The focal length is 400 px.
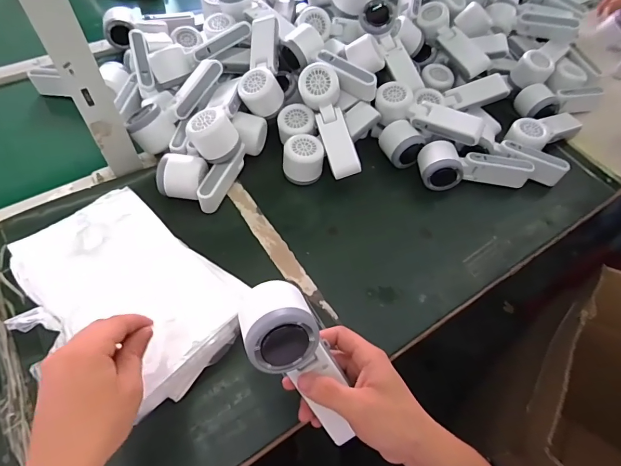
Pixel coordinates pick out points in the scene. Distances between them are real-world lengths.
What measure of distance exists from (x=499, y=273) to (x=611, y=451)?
88.7cm

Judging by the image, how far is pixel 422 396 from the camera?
0.956m

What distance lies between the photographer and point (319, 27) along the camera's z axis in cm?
65.5

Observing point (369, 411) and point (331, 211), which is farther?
point (331, 211)

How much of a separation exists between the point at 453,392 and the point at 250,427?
0.672 metres

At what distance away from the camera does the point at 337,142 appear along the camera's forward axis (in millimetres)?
560

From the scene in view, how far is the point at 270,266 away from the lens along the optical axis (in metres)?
0.511

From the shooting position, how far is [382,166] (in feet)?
2.019

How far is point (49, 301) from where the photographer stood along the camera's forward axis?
0.414 meters

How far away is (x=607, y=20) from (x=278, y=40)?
2.413 ft

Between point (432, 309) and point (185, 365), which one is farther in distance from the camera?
point (432, 309)

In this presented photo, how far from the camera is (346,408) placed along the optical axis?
1.055 feet

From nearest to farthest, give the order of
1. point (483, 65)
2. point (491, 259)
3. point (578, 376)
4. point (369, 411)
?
1. point (369, 411)
2. point (491, 259)
3. point (483, 65)
4. point (578, 376)

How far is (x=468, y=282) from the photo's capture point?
0.511 meters

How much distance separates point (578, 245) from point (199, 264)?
0.959 metres

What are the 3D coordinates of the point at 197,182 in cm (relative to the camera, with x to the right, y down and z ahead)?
(-14.8, -6.7, 52.4)

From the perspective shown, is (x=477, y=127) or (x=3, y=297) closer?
(x=3, y=297)

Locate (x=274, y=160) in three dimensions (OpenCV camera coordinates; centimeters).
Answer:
(-5.6, -11.2, 61.1)

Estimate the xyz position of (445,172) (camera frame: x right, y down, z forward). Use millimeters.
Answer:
(196, -88, 569)

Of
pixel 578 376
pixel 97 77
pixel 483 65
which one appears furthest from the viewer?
pixel 578 376

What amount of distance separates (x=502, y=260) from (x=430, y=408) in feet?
1.795

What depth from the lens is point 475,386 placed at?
899 mm

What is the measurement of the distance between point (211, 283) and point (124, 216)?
0.137m
